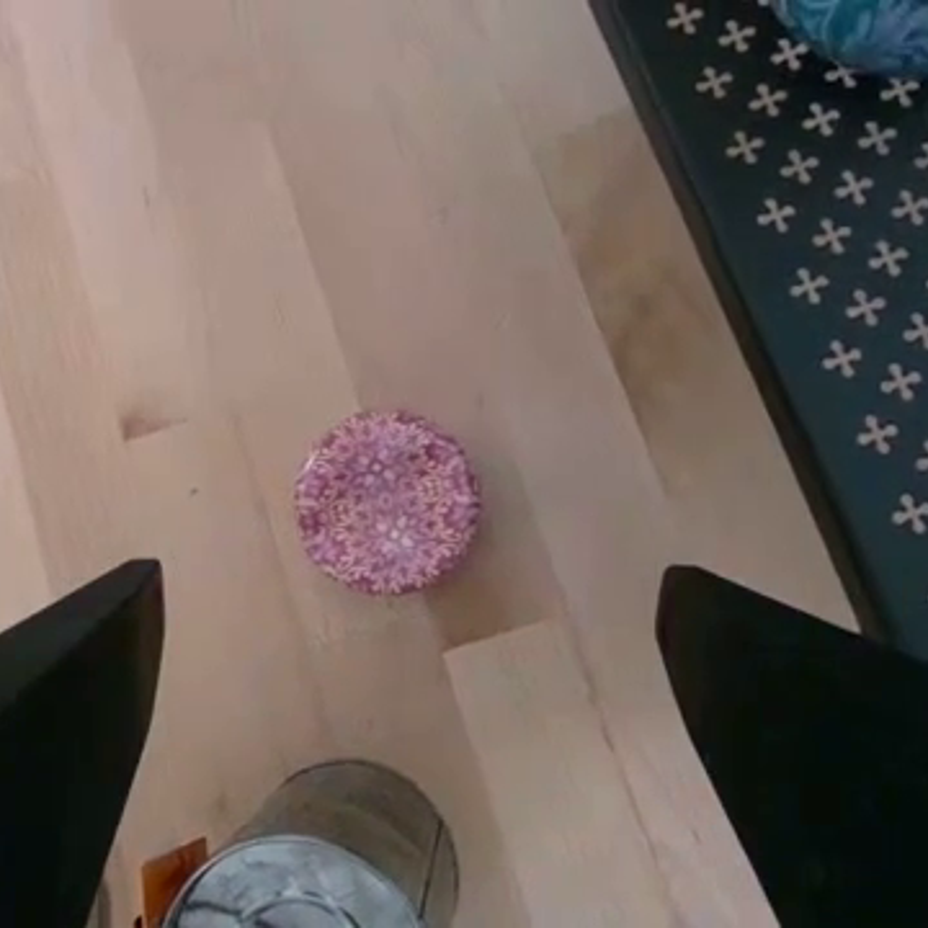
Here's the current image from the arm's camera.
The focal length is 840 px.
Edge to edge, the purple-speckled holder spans 0.059m.
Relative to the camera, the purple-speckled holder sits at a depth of 0.276m.
